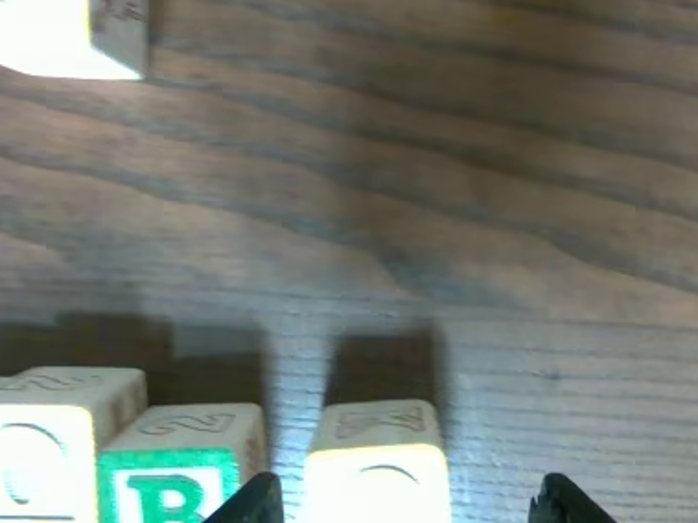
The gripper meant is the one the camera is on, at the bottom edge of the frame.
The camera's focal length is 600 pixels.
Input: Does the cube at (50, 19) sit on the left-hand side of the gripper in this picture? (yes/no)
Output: Yes.
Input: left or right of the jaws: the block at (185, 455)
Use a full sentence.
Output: To line up with the block at (185, 455), the gripper must shift left.
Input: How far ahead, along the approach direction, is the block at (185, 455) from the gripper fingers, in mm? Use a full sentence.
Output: Along where the gripper points, the separation between its tips and the block at (185, 455) is 28mm.
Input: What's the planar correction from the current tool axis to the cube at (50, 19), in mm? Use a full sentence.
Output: To center the cube at (50, 19) on the tool axis, the gripper moves 67mm to the left and 70mm up.
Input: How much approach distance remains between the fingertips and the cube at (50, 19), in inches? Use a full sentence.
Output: Projected onto the approach axis, the distance from the fingertips to the cube at (50, 19) comes to 2.1in.
